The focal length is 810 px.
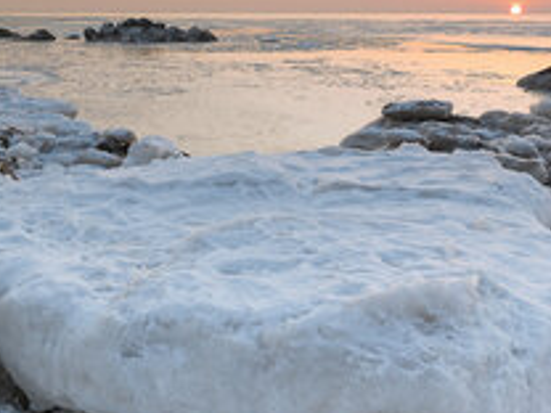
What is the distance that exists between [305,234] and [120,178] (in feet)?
4.06

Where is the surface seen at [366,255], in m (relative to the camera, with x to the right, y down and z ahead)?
(0.28, 0.16, 2.96)

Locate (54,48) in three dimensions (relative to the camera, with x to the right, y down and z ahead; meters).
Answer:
(-10.15, -7.33, 36.17)

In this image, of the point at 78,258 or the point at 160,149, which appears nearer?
the point at 78,258

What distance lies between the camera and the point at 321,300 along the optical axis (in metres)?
2.46

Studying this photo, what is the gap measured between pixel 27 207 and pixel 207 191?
893mm

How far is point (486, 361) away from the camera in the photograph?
2312 millimetres

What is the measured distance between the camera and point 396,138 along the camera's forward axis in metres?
13.0

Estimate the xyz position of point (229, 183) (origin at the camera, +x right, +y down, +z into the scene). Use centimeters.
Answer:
(-24, -11, 404)

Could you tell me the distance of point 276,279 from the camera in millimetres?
2700

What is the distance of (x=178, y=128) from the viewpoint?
13.8 metres

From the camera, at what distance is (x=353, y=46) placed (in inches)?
1692

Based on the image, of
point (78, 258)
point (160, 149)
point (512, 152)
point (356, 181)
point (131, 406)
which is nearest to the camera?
point (131, 406)

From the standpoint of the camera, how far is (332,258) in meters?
2.93

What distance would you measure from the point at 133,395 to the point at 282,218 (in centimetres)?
130

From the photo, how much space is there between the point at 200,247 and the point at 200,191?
2.99 ft

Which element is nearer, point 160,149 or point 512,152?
point 160,149

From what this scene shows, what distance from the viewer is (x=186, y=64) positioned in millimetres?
27825

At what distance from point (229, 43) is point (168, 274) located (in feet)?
139

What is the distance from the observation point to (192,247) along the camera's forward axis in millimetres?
3039

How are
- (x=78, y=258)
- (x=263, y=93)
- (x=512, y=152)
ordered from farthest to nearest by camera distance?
(x=263, y=93) → (x=512, y=152) → (x=78, y=258)

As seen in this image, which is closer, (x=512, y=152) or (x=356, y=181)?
(x=356, y=181)

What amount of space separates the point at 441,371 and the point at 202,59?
29132 millimetres
